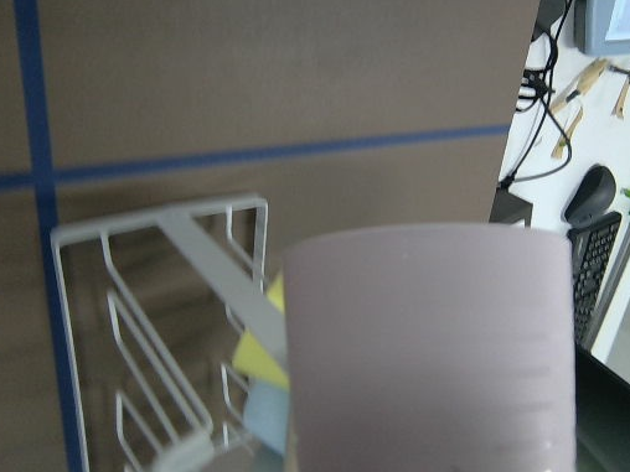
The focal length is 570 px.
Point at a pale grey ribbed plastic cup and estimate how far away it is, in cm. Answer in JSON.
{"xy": [432, 331], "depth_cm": 10.0}
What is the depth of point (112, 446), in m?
0.412
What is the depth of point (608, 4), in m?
0.698
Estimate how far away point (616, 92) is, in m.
0.855
